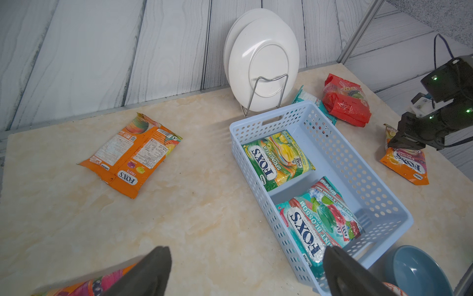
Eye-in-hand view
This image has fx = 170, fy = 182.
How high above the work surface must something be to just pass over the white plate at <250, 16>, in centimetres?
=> about 20cm
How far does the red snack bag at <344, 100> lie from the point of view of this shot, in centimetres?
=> about 50cm
